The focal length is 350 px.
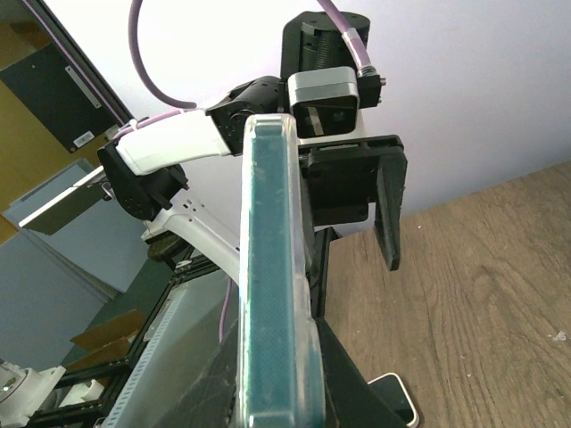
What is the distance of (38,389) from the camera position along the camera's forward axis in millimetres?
893

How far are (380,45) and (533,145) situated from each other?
37.5 centimetres

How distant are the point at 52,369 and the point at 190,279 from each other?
44.1cm

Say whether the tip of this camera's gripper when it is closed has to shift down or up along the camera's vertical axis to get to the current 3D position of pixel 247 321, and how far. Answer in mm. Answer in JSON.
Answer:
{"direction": "up", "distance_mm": 18}

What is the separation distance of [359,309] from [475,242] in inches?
9.22

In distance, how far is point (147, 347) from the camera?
0.882 m

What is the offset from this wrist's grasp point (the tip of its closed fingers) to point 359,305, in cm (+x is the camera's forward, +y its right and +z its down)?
(53.1, 13.4, 13.0)

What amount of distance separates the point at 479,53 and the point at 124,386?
3.330 feet

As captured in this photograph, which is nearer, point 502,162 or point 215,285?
point 502,162

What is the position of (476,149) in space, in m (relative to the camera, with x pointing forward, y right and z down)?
(0.722, 0.404, -0.135)

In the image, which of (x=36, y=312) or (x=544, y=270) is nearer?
(x=544, y=270)

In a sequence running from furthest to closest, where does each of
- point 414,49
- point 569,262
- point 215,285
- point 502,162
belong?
point 215,285 → point 502,162 → point 414,49 → point 569,262

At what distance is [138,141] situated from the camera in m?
0.442

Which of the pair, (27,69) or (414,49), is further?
(27,69)

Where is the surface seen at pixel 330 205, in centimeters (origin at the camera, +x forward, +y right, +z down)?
(28.6, 3.8, -0.7)

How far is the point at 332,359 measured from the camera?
0.247ft

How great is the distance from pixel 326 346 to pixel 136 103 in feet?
2.752

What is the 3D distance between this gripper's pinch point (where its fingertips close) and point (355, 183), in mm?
189

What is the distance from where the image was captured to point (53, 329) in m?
2.945

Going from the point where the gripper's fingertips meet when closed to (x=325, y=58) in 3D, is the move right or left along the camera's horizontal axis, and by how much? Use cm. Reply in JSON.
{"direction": "right", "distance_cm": 3.1}

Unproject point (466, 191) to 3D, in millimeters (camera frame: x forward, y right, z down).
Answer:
(776, 409, -51)

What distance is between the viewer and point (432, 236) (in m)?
0.665

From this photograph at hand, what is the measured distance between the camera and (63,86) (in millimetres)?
796

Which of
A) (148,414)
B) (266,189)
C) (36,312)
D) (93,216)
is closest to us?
(266,189)

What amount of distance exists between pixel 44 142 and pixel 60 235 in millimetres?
890

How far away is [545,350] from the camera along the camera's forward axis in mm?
413

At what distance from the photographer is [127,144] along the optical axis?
1.478 ft
